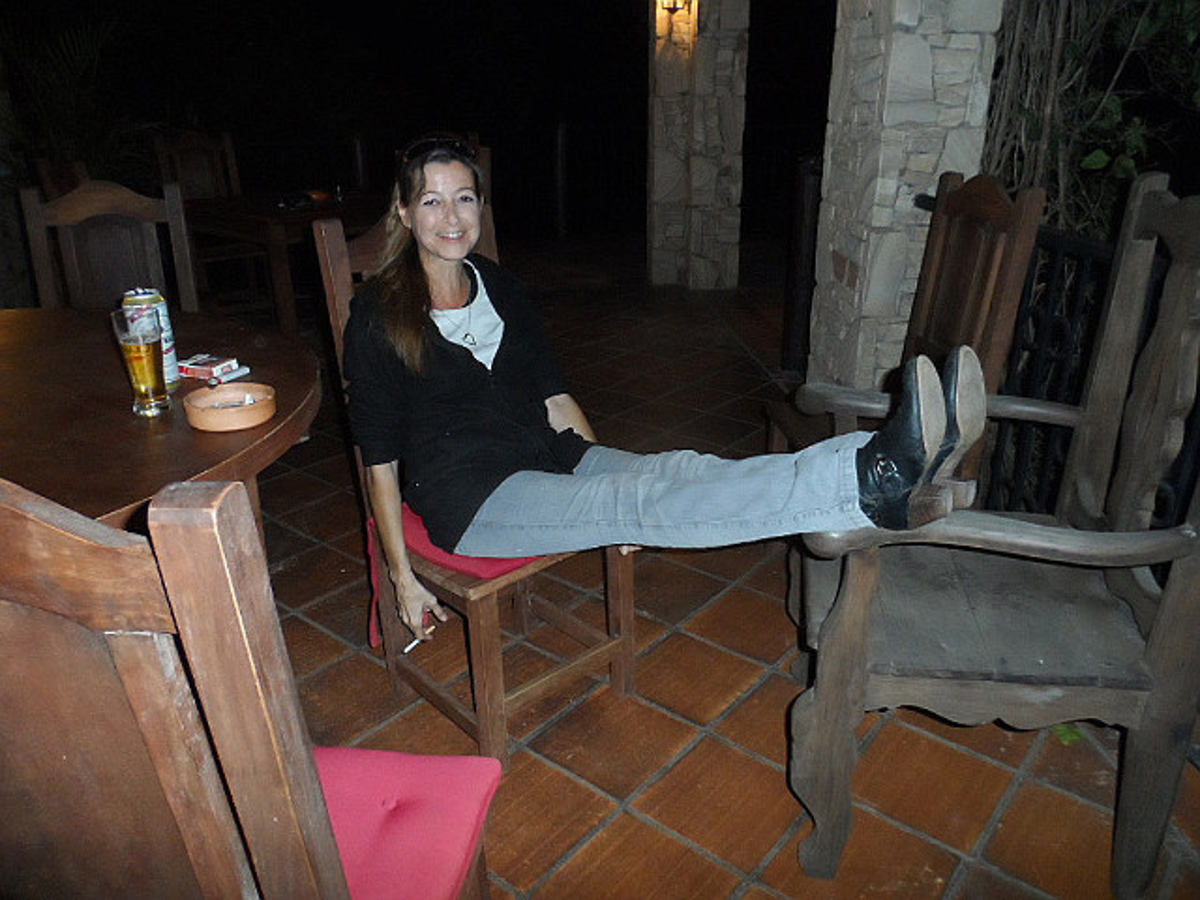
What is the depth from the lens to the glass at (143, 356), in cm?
131.5
